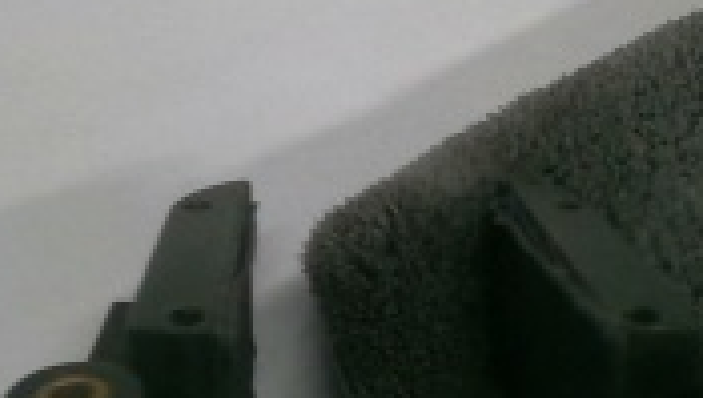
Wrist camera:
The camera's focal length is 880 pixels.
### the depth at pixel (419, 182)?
102 millimetres

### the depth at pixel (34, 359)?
105 millimetres

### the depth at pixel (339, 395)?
95 millimetres

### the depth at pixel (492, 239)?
97 millimetres

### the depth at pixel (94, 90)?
123 millimetres

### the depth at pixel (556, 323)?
82 millimetres

